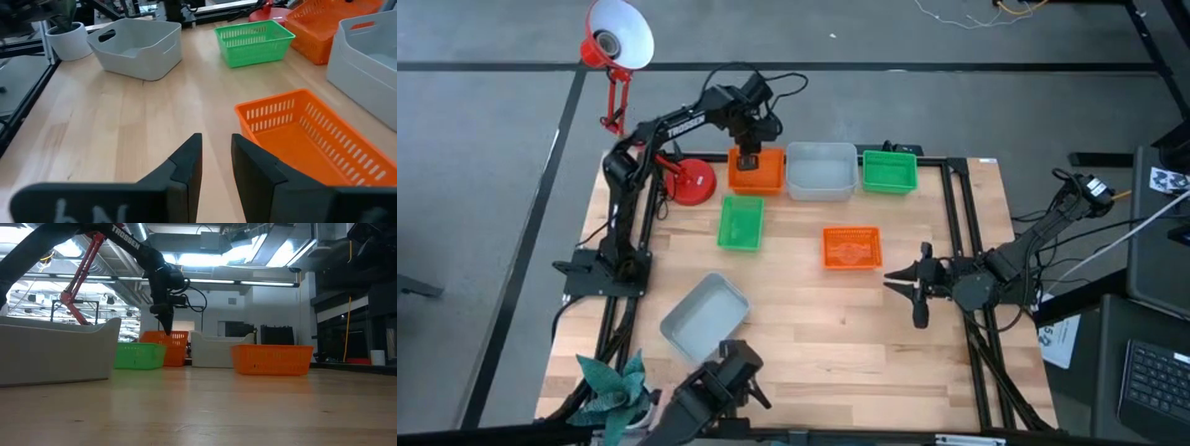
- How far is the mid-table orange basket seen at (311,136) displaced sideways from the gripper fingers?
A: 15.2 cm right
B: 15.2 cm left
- A
